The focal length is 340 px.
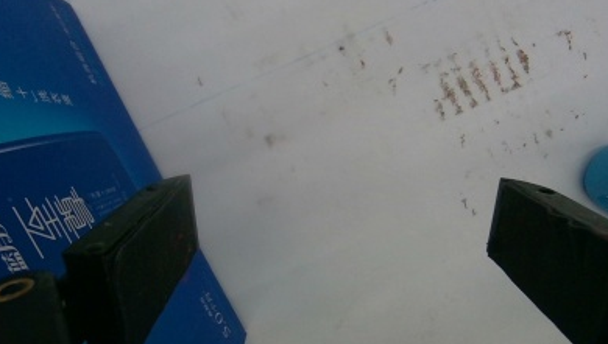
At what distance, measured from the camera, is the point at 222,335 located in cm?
21.0

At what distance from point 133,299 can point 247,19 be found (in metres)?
0.198

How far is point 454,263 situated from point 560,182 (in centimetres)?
10.0

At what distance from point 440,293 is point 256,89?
204mm

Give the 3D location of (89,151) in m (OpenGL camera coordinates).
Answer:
(-0.103, 0.010, -0.163)

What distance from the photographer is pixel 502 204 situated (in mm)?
89

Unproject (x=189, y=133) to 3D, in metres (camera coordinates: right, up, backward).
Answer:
(-0.076, 0.026, -0.227)

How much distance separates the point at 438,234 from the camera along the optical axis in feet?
0.821

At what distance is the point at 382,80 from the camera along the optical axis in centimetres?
22.9

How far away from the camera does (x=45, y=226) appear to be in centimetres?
12.0

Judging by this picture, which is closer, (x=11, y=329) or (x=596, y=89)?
(x=11, y=329)

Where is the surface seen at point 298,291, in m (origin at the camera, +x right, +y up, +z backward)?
(-0.004, -0.088, -0.248)

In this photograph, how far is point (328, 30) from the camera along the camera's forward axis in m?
0.222

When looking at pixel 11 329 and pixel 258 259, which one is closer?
pixel 11 329

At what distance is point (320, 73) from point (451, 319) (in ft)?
0.698

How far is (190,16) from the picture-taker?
0.216m

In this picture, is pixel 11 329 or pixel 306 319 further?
pixel 306 319

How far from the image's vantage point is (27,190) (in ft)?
0.387

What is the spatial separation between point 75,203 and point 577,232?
16.5cm

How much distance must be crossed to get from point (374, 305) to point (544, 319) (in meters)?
0.145

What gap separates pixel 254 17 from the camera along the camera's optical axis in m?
0.219
